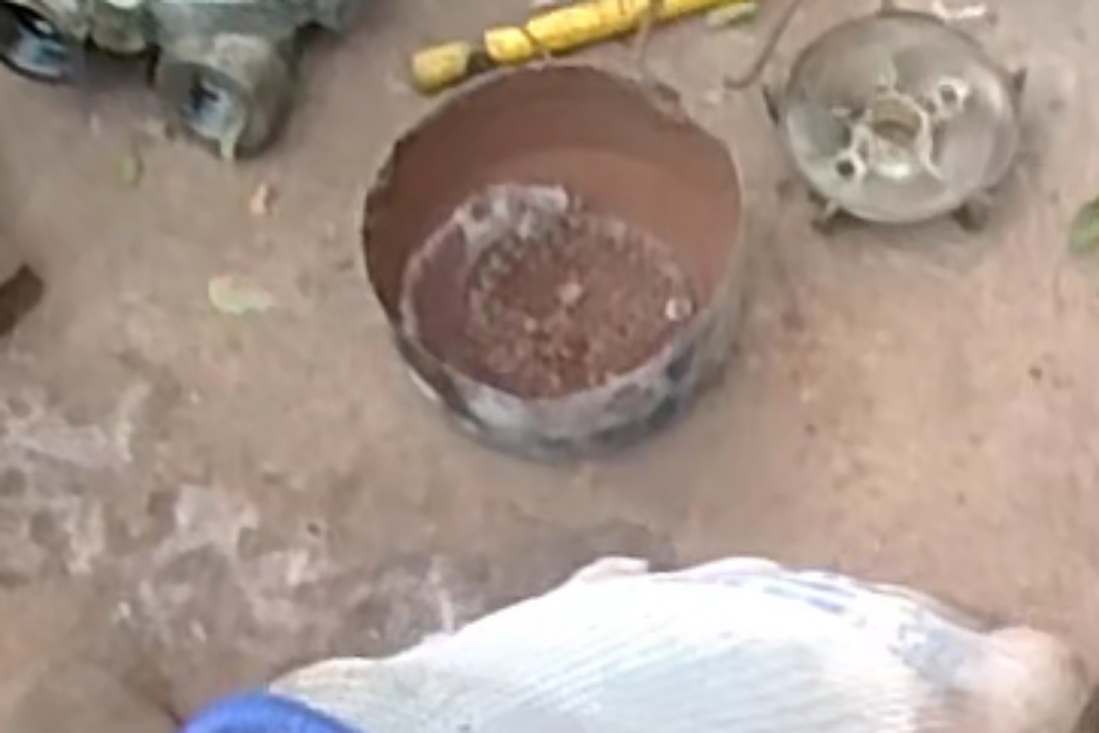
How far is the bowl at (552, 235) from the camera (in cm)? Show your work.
Edges: (552, 62), (552, 455)
Physical span ~ 20.1 cm
Span in the image = 455 - 62 = 393 px
Focal length ~ 1710 px
Distance = focal length * physical span / span in the image = 1710 * 20.1 / 393 = 87.5 cm
